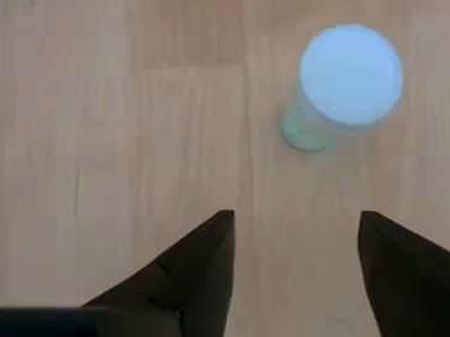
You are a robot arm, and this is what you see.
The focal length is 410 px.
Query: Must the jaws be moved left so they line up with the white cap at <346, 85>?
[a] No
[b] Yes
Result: a
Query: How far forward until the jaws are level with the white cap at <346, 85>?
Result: 0.6 cm
